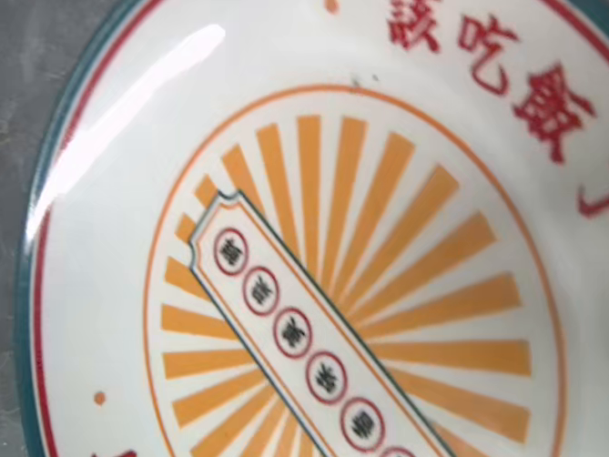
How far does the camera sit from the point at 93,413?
0.642 ft

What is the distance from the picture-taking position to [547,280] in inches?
4.80

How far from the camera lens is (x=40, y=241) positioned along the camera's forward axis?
0.644 ft

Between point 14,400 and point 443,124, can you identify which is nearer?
point 443,124

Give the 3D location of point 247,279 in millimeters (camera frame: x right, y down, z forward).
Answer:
(-15, 13, 168)

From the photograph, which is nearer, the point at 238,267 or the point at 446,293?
the point at 446,293

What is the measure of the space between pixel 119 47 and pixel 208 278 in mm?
64

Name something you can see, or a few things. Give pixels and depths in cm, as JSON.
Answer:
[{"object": "round white orange-sunburst plate", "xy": [400, 264], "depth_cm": 14.1}]

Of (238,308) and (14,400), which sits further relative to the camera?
(14,400)

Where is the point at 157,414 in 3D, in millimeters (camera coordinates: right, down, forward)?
(-42, 52, 190)

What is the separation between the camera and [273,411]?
6.53 inches

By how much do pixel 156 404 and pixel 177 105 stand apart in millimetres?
84

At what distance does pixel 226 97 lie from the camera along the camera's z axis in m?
0.163

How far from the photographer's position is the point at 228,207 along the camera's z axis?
0.559 feet

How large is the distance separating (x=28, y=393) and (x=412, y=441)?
0.407 ft

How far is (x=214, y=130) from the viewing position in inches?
6.63

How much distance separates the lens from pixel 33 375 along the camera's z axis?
200mm

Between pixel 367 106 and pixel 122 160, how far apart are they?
0.079m
